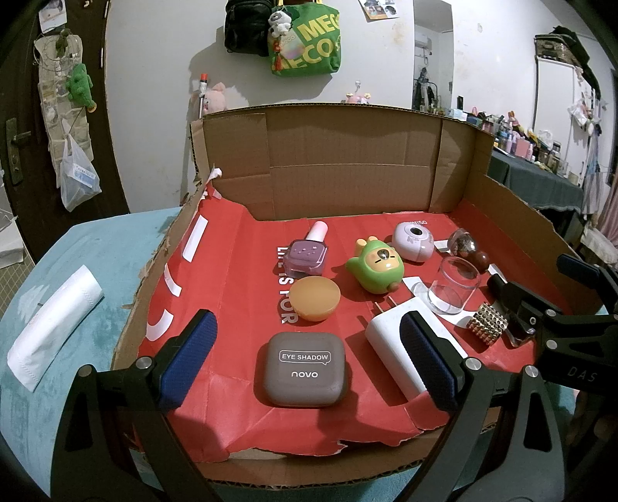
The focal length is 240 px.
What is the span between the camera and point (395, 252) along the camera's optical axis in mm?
182

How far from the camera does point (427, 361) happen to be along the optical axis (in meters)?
0.08

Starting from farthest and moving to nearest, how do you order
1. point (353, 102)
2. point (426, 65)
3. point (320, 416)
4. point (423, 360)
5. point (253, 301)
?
point (426, 65) > point (353, 102) > point (253, 301) > point (320, 416) > point (423, 360)

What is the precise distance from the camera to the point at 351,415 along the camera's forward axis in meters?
0.11

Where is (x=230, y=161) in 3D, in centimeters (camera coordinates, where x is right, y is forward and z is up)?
(-8.3, 23.9, 9.2)

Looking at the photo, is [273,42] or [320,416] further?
[273,42]

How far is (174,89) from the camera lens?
0.88 m

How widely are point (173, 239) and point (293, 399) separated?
129 millimetres

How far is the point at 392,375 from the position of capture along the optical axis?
0.407 ft

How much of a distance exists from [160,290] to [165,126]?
1269 mm

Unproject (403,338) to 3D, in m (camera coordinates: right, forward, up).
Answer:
(0.047, 0.102, -0.044)

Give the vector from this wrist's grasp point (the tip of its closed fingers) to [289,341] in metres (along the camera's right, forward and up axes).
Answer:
(-0.010, 0.004, -0.022)

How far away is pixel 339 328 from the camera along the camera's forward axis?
16.3cm

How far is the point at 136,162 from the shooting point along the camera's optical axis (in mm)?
1059

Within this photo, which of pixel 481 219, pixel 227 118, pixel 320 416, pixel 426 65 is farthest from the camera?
pixel 426 65

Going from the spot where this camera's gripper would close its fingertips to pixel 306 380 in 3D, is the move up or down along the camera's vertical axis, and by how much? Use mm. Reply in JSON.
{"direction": "down", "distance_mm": 38}

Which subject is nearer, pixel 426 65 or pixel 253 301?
pixel 253 301

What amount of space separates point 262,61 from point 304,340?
1.22 meters

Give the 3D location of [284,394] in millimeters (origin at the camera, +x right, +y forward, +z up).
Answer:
(-12, 110, -79)

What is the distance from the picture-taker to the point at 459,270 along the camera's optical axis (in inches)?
6.59

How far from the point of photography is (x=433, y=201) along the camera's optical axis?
0.29 metres

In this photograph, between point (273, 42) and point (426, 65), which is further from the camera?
point (426, 65)

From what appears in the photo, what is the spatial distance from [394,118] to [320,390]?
0.875 feet

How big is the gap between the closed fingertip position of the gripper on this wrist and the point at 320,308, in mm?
31

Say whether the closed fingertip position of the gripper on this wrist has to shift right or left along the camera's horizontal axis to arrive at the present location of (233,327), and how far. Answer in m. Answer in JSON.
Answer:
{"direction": "left", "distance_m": 0.051}

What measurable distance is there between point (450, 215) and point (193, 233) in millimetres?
329
